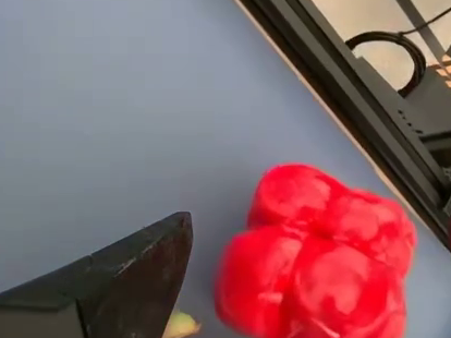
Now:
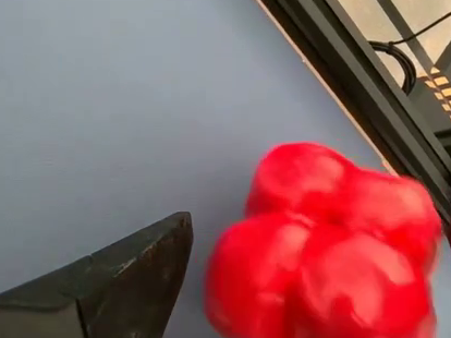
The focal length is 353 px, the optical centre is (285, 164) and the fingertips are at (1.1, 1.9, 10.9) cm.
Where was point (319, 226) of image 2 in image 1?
[309, 238]
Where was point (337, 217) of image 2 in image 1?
[324, 231]
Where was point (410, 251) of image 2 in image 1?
[379, 260]
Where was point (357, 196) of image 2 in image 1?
[341, 213]
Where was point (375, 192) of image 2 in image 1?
[355, 209]
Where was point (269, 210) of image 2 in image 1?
[268, 224]
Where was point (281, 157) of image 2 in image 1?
[278, 178]
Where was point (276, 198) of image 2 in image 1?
[273, 214]
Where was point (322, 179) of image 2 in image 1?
[313, 198]
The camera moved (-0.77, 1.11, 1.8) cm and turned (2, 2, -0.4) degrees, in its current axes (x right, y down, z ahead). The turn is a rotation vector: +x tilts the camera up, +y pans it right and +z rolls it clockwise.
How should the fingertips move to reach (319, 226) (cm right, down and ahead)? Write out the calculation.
Same point in image 1: (309, 238)
Lens distortion: small
Without the rotation = (309, 238) rotated by (-2, -2, 0.4) degrees = (296, 251)
Disparity in y = 251 - 226 = 25 px
Pixels from centre = 251 - 164 = 87 px
Depth = (focal length · move down - pixels from centre · move ahead) / disparity = (353 · 1.11 - 87 · 1.8) / 25 = (391.83 - 156.6) / 25 = 235.23 / 25 = 9.4 cm
Right of the camera = (x - centre x) · depth / focal length = (319 - 285) · 9.4 / 353 = 0.9 cm
Down from the camera = (y - centre y) · depth / focal length = (226 - 164) · 9.4 / 353 = 1.7 cm
Offset = (right, down, depth) - fingertips = (0.9, 1.7, 9.4) - (1.1, 1.9, 10.9) = (-0.2, -0.2, -1.5) cm
Between the fingers? yes
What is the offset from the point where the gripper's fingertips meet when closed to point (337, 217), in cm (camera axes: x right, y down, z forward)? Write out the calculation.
Same point in image 1: (324, 231)
Lens distortion: small
Without the rotation = (324, 231) rotated by (-2, -2, 0.4) degrees = (311, 244)
Disparity in y = 244 - 217 = 27 px
Pixels from centre = 244 - 164 = 80 px
Depth = (focal length · move down - pixels from centre · move ahead) / disparity = (353 · 1.11 - 80 · 1.8) / 27 = (391.83 - 144) / 27 = 247.83 / 27 = 9.2 cm
Right of the camera = (x - centre x) · depth / focal length = (337 - 285) · 9.2 / 353 = 1.4 cm
Down from the camera = (y - centre y) · depth / focal length = (217 - 164) · 9.2 / 353 = 1.4 cm
Offset = (right, down, depth) - fingertips = (1.4, 1.4, 9.2) - (1.1, 1.9, 10.9) = (0.3, -0.5, -1.7) cm
Between the fingers? maybe
